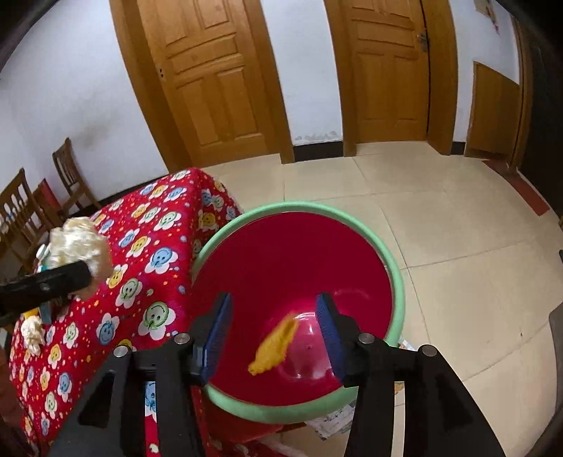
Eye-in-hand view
From the camera, how far is the surface at (342, 421)?
I'd say 0.26 meters.
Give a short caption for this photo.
Gripper above a red tub indoors
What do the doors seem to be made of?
The doors seem to be made of wood.
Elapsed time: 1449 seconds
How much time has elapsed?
1449 seconds have elapsed.
How far from the camera would you say the surface at (388, 292) is?
Roughly 0.19 meters.
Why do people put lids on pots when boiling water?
A lid traps heat, so the water boils faster.
closer to camera: the bin @ (395, 281) or the surface at (123, 168)?
The bin @ (395, 281).
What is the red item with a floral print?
It is a cloth covering a table.
